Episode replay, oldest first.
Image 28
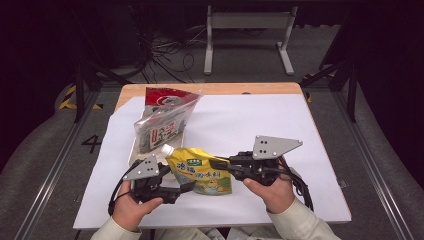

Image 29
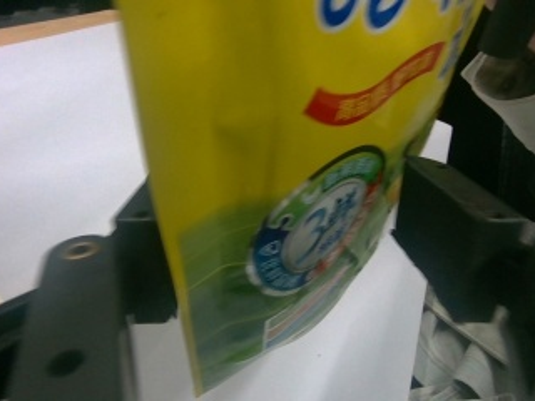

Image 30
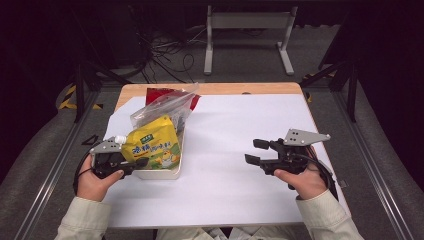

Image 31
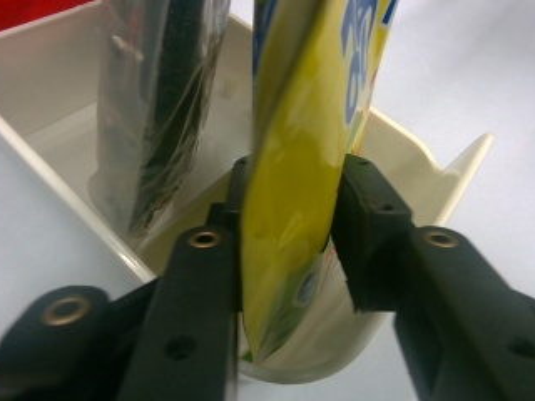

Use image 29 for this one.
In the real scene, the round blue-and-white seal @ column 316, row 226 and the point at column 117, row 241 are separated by 4 cm, point to point.
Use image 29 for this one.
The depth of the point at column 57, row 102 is 35 cm.
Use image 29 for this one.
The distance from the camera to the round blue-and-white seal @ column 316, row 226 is 9 cm.
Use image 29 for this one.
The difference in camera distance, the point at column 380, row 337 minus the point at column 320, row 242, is 14 cm.
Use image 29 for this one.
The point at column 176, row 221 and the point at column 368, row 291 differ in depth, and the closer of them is the point at column 176, row 221.
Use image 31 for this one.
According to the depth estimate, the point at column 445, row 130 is 26 cm from the camera.
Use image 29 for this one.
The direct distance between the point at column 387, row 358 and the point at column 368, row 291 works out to 5 cm.
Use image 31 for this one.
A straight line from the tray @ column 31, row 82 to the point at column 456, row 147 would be 26 cm long.
